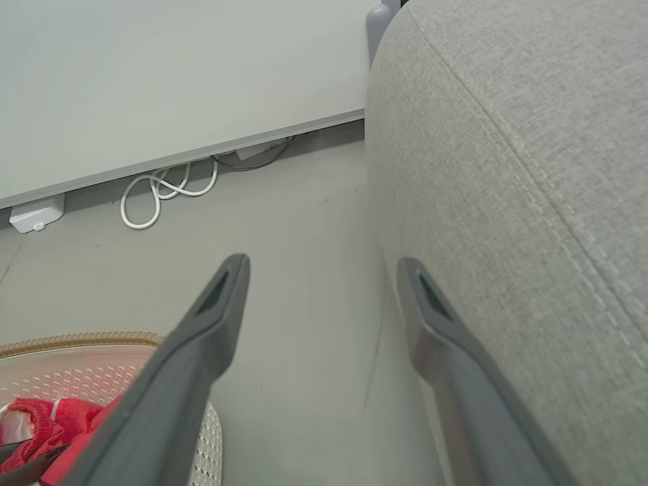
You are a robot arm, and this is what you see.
In this picture, how far from the camera is the spot at pixel column 605, row 279?

115 mm.

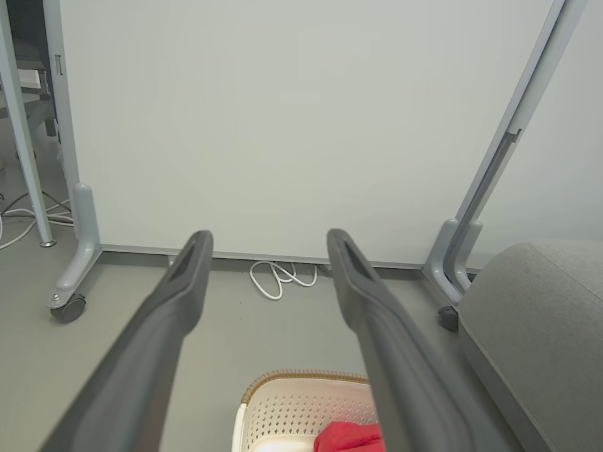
In this picture, how far from the camera is the spot at pixel column 441, row 25?

618 mm.

